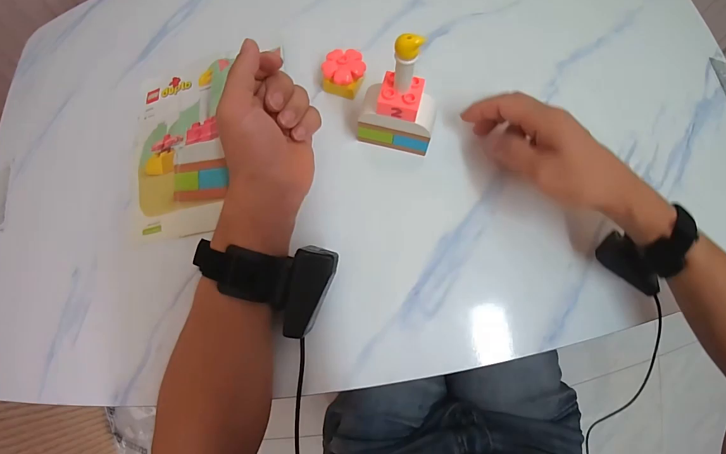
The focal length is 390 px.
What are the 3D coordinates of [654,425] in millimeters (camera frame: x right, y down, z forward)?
(974, 650, 904)

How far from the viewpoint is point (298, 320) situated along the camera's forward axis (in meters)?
0.288

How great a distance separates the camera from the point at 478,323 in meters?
0.315

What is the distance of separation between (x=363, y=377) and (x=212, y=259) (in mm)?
155

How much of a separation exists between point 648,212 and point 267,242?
28.2cm

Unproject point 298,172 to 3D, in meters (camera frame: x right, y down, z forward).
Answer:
(-0.049, -0.042, 0.296)

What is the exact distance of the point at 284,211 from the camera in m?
0.286

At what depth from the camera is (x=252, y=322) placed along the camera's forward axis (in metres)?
0.271

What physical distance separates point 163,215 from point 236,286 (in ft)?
0.476

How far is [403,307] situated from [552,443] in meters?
0.266

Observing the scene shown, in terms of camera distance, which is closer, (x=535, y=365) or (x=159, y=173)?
(x=159, y=173)

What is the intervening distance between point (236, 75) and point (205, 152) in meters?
0.126

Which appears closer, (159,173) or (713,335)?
(713,335)

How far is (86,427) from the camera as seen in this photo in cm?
77.0

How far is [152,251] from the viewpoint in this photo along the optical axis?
0.342m

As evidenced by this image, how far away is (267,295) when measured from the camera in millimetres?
278

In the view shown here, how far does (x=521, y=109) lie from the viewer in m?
0.287

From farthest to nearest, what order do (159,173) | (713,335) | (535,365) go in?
(535,365)
(159,173)
(713,335)

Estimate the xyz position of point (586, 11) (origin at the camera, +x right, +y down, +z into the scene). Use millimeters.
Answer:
(291, -300, 402)

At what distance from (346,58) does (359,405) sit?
37.7cm

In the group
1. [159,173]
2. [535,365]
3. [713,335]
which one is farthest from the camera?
[535,365]

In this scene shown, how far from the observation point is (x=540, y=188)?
265 mm
